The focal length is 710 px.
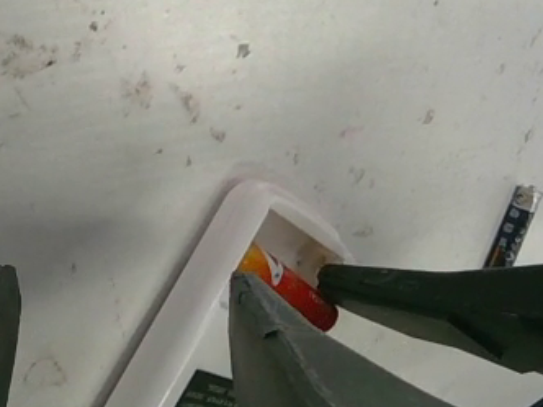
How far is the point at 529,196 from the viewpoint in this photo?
0.320 meters

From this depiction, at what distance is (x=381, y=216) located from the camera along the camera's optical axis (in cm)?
25.5

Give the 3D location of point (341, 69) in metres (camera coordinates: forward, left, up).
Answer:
(0.212, -0.019, 0.039)

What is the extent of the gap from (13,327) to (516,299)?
110 millimetres

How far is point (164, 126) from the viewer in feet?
0.563

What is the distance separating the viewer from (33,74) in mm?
141

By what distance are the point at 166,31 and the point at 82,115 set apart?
0.092ft

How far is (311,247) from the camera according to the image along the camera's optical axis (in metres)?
0.221

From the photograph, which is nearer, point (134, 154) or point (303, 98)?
point (134, 154)

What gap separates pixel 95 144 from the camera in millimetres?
158

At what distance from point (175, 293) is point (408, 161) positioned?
107mm

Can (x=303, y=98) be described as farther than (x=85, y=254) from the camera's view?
Yes

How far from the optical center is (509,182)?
315 millimetres

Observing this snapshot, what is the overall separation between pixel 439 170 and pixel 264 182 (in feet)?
0.305

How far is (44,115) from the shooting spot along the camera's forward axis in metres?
0.146

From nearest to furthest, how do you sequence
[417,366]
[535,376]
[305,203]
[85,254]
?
[85,254] < [305,203] < [417,366] < [535,376]

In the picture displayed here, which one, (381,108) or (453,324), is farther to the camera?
(381,108)

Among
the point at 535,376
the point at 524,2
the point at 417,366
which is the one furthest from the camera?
the point at 535,376

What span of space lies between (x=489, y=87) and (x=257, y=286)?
0.581ft

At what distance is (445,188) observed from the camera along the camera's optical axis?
28.0cm

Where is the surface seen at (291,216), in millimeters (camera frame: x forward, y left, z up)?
(212, -5, -4)

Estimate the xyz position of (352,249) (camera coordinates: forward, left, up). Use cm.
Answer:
(24.8, -2.6, -1.5)

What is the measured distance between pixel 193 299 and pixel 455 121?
13.2 centimetres
